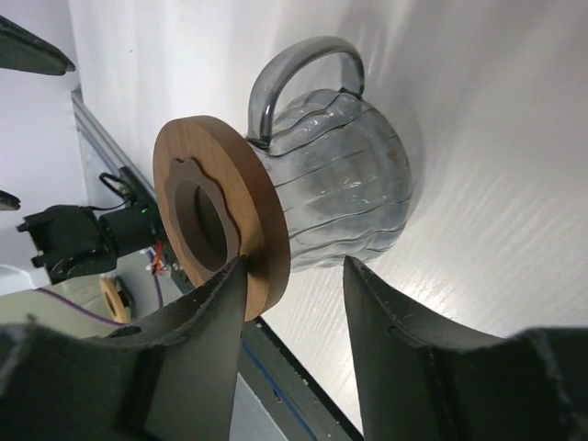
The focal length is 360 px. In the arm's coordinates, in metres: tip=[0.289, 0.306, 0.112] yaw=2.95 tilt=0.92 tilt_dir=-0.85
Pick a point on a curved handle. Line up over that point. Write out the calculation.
Curved handle: pixel (292, 59)
Spot straight below the gripper: (295, 263)
Gap right in the image ≈ -0.021 m
Gap up in the image ≈ 0.080 m
Image right, in the arm's axes = (cos(yaw), sin(yaw)) = (cos(2.95), sin(2.95)) = (-0.982, 0.190)
Image up, in the arm's axes = (-sin(yaw), cos(yaw)) = (-0.190, -0.982)
Move = gap right * image right + gap up * image up = -0.021 * (-0.982, 0.190) + 0.080 * (-0.190, -0.982) = (0.005, -0.083) m
Goal = tip + move = (0.289, 0.306) + (0.005, -0.083) = (0.294, 0.223) m
Length of the move = sqrt(0.005^2 + (-0.083)^2) = 0.083 m
Lined up to begin with (within 0.02 m)? 0.083 >= 0.02, so no
